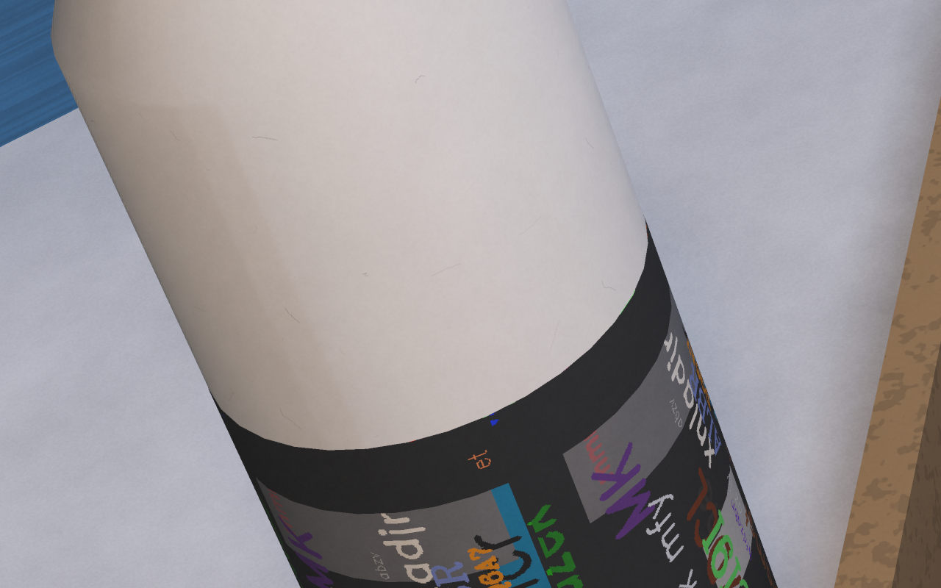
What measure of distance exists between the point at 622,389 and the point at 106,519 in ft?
0.966

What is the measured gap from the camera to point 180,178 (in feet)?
1.979

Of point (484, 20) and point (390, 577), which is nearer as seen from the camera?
point (484, 20)

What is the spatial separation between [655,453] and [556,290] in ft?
0.152

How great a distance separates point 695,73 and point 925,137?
0.278 feet

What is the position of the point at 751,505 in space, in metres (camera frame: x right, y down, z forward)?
(0.066, 0.050, 0.831)

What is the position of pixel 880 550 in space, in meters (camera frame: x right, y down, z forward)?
(0.080, 0.050, 0.689)

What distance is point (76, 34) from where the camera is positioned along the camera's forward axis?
60.6 centimetres

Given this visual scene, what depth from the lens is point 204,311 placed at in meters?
0.627

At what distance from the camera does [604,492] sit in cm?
64.6

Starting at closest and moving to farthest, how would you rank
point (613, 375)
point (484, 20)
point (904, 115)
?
point (484, 20), point (613, 375), point (904, 115)

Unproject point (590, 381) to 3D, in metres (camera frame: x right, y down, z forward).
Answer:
(0.022, 0.016, 0.636)

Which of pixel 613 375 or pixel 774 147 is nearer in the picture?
pixel 613 375

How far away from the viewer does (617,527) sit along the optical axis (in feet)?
2.136

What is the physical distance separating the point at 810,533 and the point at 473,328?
0.219m

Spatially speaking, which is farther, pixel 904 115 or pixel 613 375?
pixel 904 115

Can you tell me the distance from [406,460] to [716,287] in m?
0.284

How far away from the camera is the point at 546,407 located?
0.632m

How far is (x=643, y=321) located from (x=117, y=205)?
40.6 centimetres

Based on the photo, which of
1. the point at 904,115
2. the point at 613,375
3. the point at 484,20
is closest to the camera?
the point at 484,20

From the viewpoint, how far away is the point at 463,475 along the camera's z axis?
0.634 m

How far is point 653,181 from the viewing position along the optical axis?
3.120ft

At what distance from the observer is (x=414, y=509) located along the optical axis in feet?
2.095
